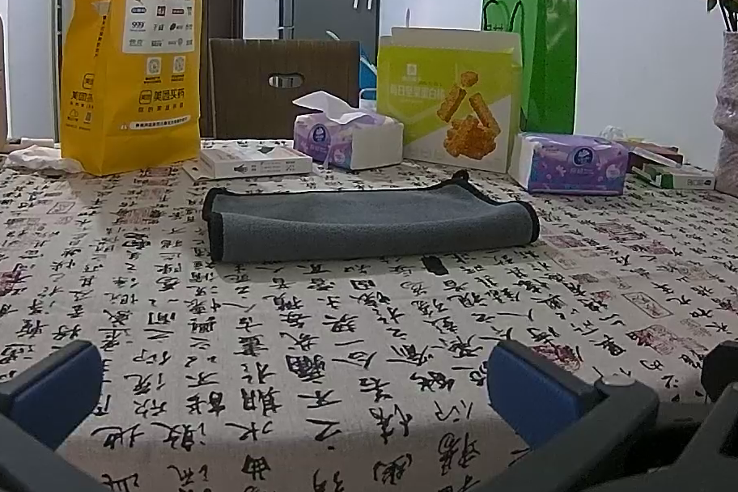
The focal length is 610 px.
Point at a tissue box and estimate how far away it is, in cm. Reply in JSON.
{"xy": [341, 137], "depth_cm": 80.6}
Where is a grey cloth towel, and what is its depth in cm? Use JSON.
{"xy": [445, 218], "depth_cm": 53.9}
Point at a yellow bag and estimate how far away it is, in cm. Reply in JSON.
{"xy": [130, 61], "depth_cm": 73.8}
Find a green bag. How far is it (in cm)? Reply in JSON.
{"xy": [544, 21], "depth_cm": 82.9}
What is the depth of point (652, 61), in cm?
106.9
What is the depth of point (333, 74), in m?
1.574
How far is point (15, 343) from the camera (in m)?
0.341
